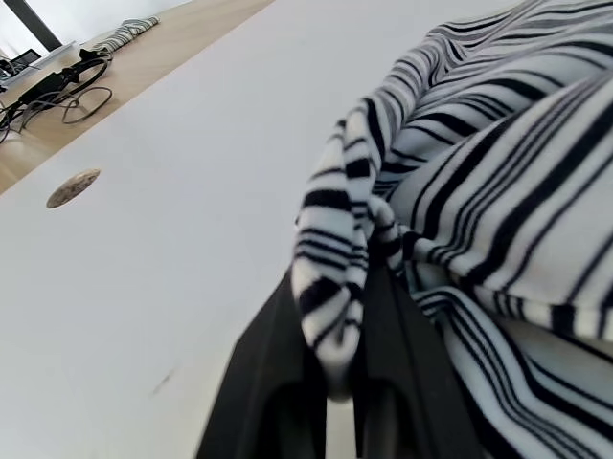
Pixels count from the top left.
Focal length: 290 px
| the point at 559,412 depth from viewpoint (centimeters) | 7.0 |
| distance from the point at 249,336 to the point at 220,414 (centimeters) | 1.4 |
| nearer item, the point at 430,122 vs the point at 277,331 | point at 277,331 |
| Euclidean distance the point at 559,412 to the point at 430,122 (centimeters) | 8.7 |
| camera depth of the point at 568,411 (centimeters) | 7.0 |
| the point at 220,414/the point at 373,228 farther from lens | point at 373,228 |
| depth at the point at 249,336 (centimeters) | 6.1 |
